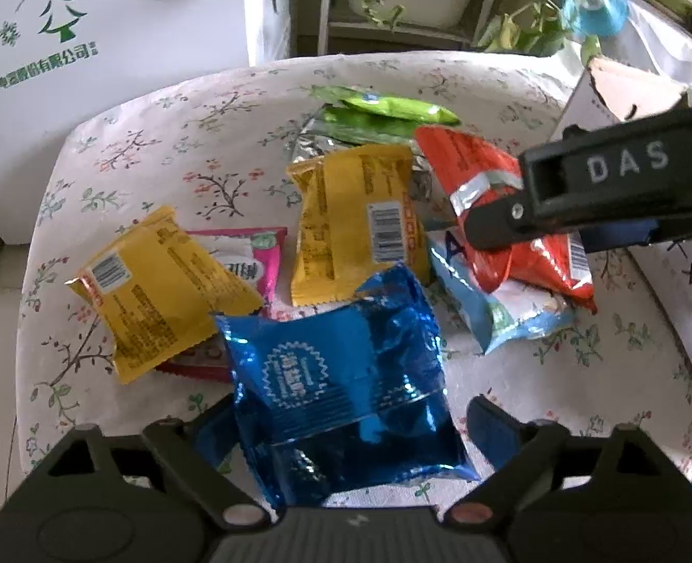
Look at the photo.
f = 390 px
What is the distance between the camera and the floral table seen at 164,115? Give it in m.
0.279m
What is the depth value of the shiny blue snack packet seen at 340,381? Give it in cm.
11.4cm
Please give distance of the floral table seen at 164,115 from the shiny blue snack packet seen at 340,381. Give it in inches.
11.1in
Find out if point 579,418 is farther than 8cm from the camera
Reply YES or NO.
YES
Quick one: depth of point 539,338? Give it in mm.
177mm
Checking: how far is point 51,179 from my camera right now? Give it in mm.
238mm
